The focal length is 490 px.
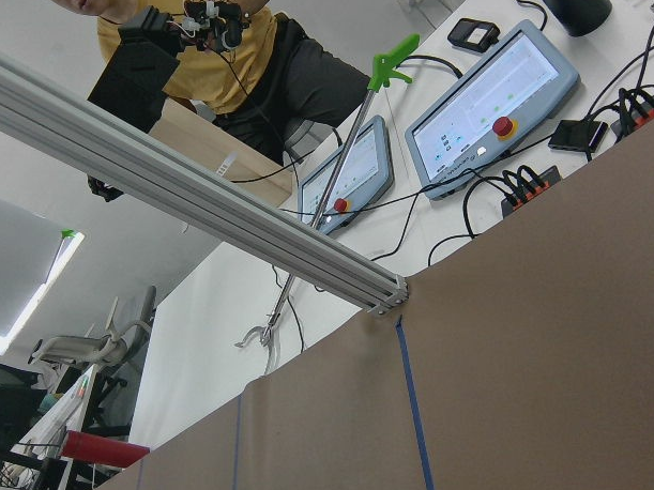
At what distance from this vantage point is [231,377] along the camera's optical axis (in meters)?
1.196

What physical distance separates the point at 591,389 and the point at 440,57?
82.3cm

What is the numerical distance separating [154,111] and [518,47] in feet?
2.632

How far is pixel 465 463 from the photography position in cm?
52.2

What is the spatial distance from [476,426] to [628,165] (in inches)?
12.57

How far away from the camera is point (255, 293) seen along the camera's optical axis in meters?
1.285

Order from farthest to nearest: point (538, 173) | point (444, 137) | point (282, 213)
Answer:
point (444, 137) → point (538, 173) → point (282, 213)

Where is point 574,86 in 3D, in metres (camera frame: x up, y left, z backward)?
(0.238, -0.370, -0.741)

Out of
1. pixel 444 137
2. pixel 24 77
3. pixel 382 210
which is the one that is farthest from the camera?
pixel 382 210

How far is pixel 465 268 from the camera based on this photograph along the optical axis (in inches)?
24.90

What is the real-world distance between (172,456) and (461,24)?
1.087m

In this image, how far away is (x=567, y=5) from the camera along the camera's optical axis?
743 millimetres

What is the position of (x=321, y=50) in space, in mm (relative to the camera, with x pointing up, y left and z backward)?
(599, 17, -1523)

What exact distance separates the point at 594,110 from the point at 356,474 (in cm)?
60.0

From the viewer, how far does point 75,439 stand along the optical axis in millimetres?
1268

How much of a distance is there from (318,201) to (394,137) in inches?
9.12

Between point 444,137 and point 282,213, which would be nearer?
point 282,213

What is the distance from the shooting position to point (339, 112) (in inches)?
57.39

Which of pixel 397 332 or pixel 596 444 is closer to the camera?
pixel 596 444

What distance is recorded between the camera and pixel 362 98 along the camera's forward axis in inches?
55.96

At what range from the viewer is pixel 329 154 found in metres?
1.266

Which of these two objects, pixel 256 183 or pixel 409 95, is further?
pixel 256 183

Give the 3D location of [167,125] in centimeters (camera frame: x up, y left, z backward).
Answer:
(28.9, 38.5, -119.3)
